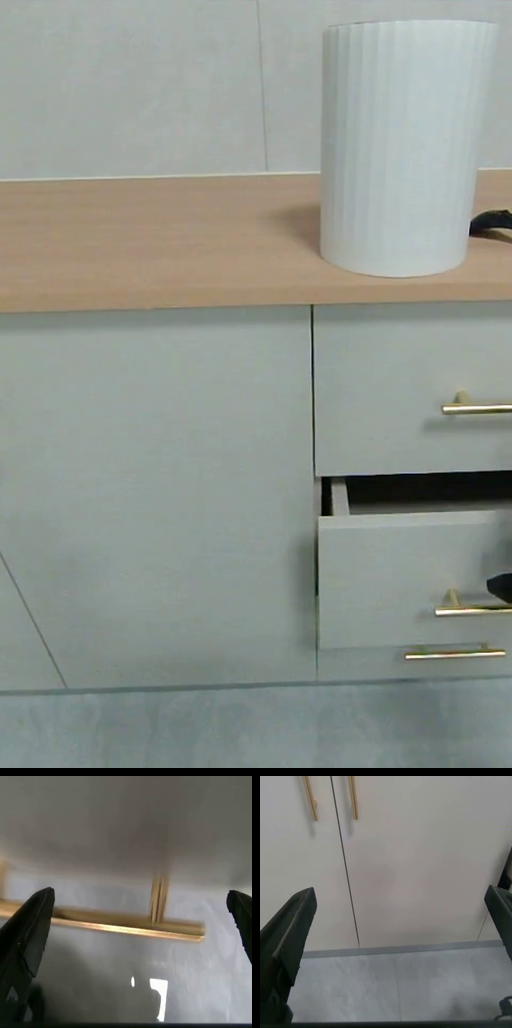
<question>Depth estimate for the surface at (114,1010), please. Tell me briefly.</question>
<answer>About 581 millimetres.</answer>
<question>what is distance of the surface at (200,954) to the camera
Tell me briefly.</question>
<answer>560 millimetres.</answer>
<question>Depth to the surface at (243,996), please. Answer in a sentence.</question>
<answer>It's 557 millimetres away.</answer>
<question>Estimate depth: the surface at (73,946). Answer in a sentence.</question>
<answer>Its depth is about 580 millimetres.</answer>
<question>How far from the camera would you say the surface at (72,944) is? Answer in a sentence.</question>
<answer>I'd estimate 580 millimetres.</answer>
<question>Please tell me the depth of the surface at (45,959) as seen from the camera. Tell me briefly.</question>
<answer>587 millimetres.</answer>
